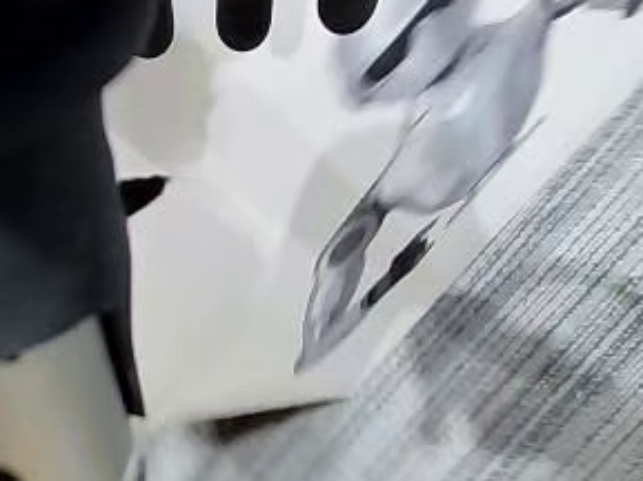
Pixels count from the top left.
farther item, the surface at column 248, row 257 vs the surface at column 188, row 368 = the surface at column 188, row 368
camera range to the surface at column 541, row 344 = 0.580 meters
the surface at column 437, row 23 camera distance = 0.234 meters
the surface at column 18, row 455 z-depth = 0.080 meters
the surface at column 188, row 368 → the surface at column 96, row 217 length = 0.253 meters
